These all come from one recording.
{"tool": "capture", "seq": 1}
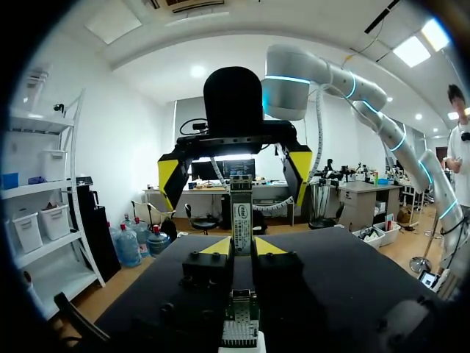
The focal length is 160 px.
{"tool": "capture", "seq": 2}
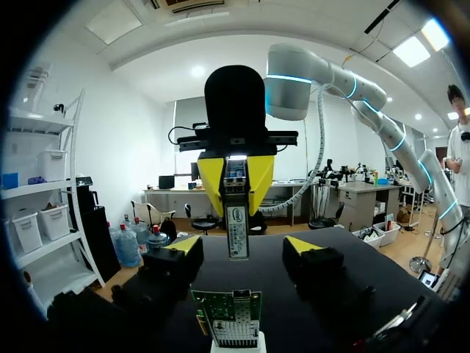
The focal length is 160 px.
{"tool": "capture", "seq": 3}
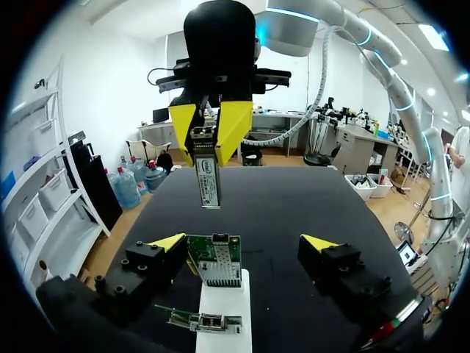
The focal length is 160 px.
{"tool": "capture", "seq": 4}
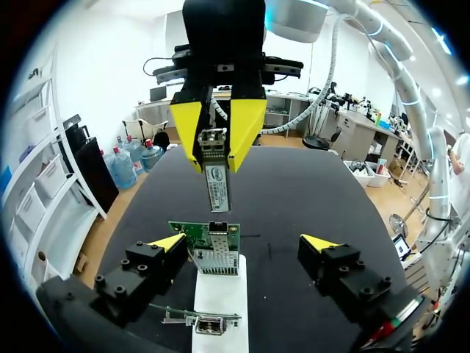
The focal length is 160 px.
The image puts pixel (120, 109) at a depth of 5 feet.
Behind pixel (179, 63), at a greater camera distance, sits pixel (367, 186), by 5 feet.
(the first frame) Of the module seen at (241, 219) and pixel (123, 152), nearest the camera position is the module seen at (241, 219).
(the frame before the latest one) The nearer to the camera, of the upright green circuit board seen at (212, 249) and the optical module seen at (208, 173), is the optical module.
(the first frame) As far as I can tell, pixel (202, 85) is 8 feet from the camera.
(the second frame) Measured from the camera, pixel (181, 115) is 9 feet away.
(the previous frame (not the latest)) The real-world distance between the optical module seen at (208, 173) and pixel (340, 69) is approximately 11 feet.
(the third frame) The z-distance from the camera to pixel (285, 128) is 8 feet.
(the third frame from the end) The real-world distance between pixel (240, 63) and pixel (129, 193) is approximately 9 feet.
